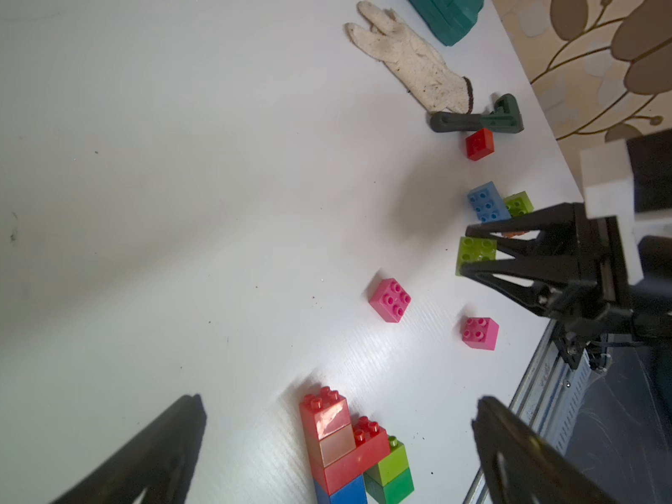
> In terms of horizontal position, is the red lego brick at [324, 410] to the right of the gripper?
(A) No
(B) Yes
A
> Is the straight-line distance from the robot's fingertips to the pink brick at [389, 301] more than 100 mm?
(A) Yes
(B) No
A
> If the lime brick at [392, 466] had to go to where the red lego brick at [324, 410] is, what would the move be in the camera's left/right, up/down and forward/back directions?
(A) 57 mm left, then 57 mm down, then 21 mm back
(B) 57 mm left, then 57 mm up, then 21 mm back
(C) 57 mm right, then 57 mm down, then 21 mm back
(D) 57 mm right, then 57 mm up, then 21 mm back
B
